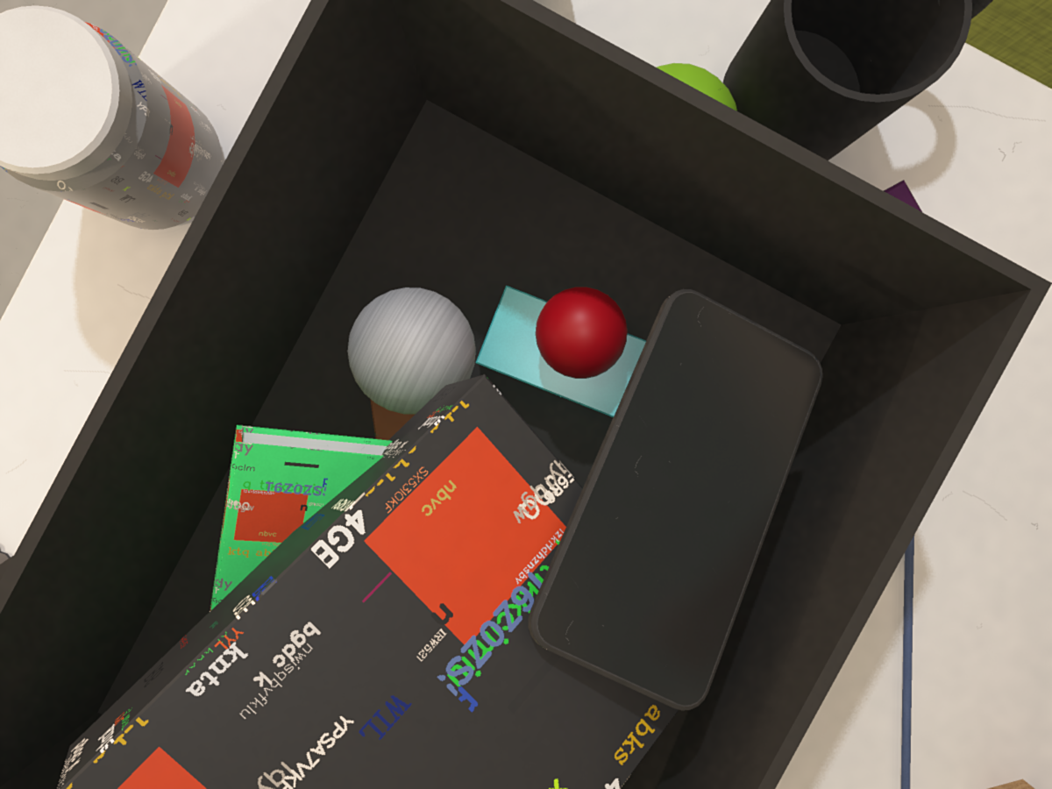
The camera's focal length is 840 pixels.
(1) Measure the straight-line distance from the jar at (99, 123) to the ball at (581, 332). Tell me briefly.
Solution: roughly 213 mm
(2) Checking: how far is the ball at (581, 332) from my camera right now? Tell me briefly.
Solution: Somewhere near 370 mm.
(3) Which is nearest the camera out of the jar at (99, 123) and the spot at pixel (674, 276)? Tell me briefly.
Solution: The jar at (99, 123), by the look of it.
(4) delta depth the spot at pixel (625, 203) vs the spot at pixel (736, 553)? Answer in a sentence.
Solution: The spot at pixel (625, 203) is 128 mm farther back.
